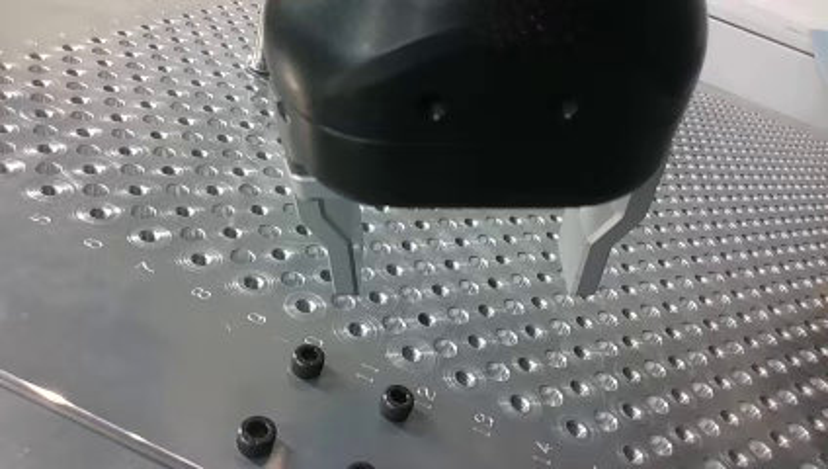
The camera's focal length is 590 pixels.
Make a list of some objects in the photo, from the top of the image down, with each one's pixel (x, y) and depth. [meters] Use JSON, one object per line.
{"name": "black socket head screw", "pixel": [307, 362], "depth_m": 0.178}
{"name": "black socket head screw", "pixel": [397, 401], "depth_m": 0.182}
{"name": "black socket head screw", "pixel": [256, 436], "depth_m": 0.158}

